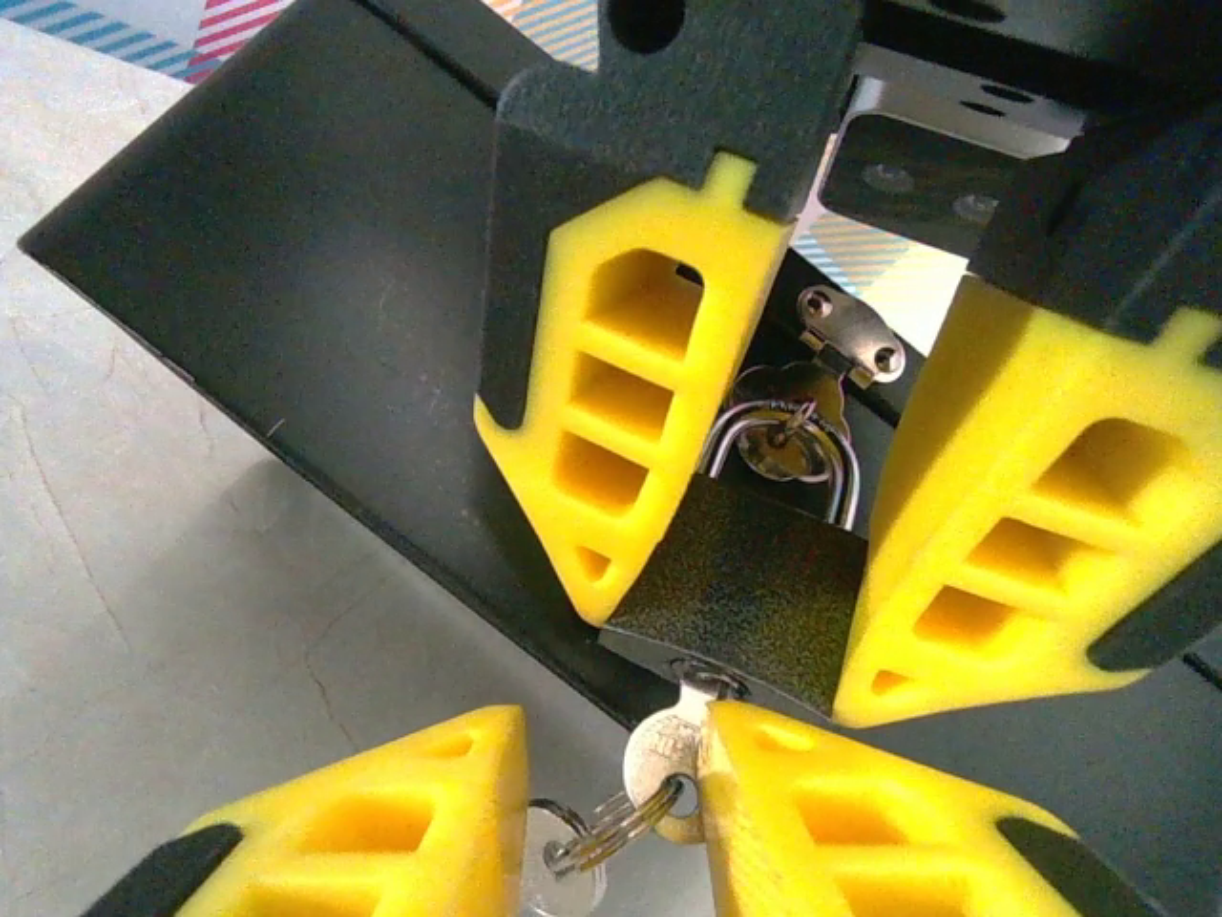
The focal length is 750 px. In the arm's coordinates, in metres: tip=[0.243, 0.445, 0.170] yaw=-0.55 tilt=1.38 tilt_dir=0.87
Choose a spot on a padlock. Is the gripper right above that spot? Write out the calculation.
Padlock: pixel (749, 574)
Where the gripper would land: (614, 744)
Gap right in the picture ≈ 0.010 m
Gap up in the picture ≈ 0.020 m
Picture right, in the arm's axes = (cos(yaw), sin(yaw)) = (cos(-0.55), sin(-0.55)) = (0.853, -0.523)
Picture up, in the arm's axes = (-sin(yaw), cos(yaw)) = (0.523, 0.853)
Move = gap right · picture right + gap up · picture up = 0.010 · (0.853, -0.523) + 0.020 · (0.523, 0.853) = (0.019, 0.012) m
Goal = tip + move = (0.243, 0.445) + (0.019, 0.012) = (0.262, 0.457) m
Length of the move = √(0.019² + 0.012²) = 0.022 m
Lined up (within 0.02 m)? 0.022 ≥ 0.02, so no
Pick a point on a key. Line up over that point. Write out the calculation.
Key: pixel (663, 761)
Where the gripper would land: (614, 744)
Gap right in the picture ≈ 0.008 m
Gap up in the picture ≈ 0.002 m
Picture right, in the arm's axes = (cos(yaw), sin(yaw)) = (cos(-0.55), sin(-0.55)) = (0.853, -0.523)
Picture up, in the arm's axes = (-sin(yaw), cos(yaw)) = (0.523, 0.853)
Move = gap right · picture right + gap up · picture up = 0.008 · (0.853, -0.523) + 0.002 · (0.523, 0.853) = (0.008, -0.002) m
Goal = tip + move = (0.243, 0.445) + (0.008, -0.002) = (0.251, 0.443) m
Length of the move = √(0.008² + (-0.002)²) = 0.008 m
Lined up already (within 0.02 m)? 0.008 < 0.02, so yes
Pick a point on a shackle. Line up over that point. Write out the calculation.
Shackle: pixel (848, 488)
Where the gripper would land: (614, 744)
Gap right in the picture ≈ 0.032 m
Gap up in the picture ≈ 0.045 m
Picture right, in the arm's axes = (cos(yaw), sin(yaw)) = (cos(-0.55), sin(-0.55)) = (0.853, -0.523)
Picture up, in the arm's axes = (-sin(yaw), cos(yaw)) = (0.523, 0.853)
Move = gap right · picture right + gap up · picture up = 0.032 · (0.853, -0.523) + 0.045 · (0.523, 0.853) = (0.051, 0.022) m
Goal = tip + move = (0.243, 0.445) + (0.051, 0.022) = (0.294, 0.467) m
Length of the move = √(0.051² + 0.022²) = 0.056 m
Lined up already (within 0.02 m)? 0.056 ≥ 0.02, so no
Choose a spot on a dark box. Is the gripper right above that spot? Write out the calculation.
Dark box: pixel (287, 287)
Where the gripper would land: (614, 744)
Gap right in the picture ≈ -0.060 m
Gap up in the picture ≈ 0.064 m
Picture right, in the arm's axes = (cos(yaw), sin(yaw)) = (cos(-0.55), sin(-0.55)) = (0.853, -0.523)
Picture up, in the arm's axes = (-sin(yaw), cos(yaw)) = (0.523, 0.853)
Move = gap right · picture right + gap up · picture up = -0.060 · (0.853, -0.523) + 0.064 · (0.523, 0.853) = (-0.018, 0.086) m
Goal = tip + move = (0.243, 0.445) + (-0.018, 0.086) = (0.225, 0.531) m
Length of the move = √((-0.018)² + 0.086²) = 0.088 m
Lined up (within 0.02 m)? 0.088 ≥ 0.02, so no
